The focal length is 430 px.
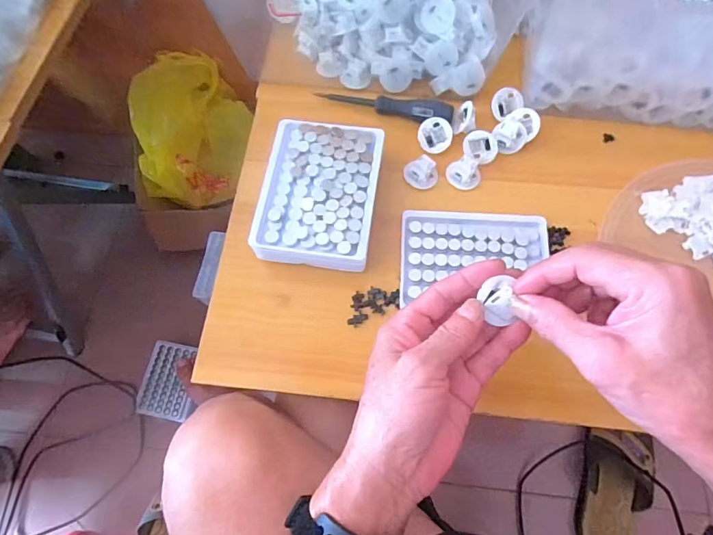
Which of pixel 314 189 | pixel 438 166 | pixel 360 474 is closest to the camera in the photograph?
pixel 360 474

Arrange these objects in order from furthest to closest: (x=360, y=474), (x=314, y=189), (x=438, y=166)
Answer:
(x=438, y=166) → (x=314, y=189) → (x=360, y=474)

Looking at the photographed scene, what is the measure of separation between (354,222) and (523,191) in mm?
173

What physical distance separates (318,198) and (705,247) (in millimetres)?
337

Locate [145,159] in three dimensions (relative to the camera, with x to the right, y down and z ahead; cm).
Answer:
(-36.7, -18.8, 75.4)

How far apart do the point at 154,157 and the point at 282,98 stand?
1.372 feet

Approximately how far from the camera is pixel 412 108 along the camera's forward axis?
0.42 metres

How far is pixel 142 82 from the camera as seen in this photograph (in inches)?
27.46

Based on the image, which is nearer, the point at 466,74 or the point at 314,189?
the point at 314,189

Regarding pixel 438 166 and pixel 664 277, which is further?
pixel 438 166

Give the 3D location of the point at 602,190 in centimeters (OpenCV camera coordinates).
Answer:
(22.7, -7.1, 40.0)

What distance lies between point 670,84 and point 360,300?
1.111 feet

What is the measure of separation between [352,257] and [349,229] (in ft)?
0.08

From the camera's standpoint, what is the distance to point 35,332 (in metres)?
0.77

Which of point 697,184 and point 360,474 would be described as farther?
point 697,184

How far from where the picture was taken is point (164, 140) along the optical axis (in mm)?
750

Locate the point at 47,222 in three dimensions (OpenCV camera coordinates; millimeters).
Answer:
(-538, -78, 756)

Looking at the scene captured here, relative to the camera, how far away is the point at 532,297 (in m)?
0.26

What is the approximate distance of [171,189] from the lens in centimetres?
78.6

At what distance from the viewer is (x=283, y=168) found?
14.87 inches

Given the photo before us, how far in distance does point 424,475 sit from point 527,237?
0.740ft

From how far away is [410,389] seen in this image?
0.808ft

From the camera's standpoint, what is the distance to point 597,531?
68.8cm
